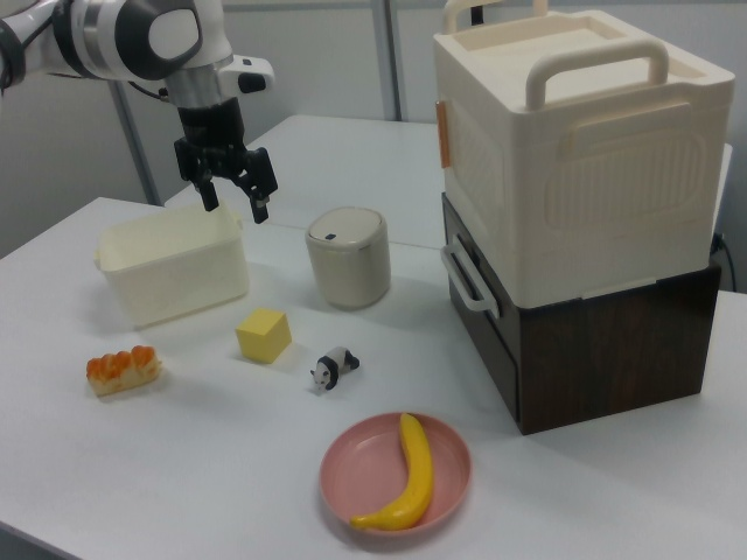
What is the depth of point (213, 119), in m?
0.861
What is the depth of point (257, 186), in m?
0.900
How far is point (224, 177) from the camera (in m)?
0.929
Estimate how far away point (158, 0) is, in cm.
73.0
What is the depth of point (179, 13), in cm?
74.5
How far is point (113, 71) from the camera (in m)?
0.748
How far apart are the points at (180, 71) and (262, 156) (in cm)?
14.0
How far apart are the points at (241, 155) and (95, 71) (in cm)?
20.0
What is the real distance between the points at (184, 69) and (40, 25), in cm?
15.4
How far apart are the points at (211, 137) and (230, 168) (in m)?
0.051
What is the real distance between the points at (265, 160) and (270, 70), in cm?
11.0
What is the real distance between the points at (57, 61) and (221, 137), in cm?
19.7
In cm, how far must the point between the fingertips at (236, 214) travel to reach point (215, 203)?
4.4
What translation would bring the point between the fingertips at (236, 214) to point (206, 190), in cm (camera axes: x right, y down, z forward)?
-4.2, -3.2, 0.2
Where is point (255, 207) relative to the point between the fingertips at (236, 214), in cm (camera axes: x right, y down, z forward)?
3.3, -0.5, -4.5
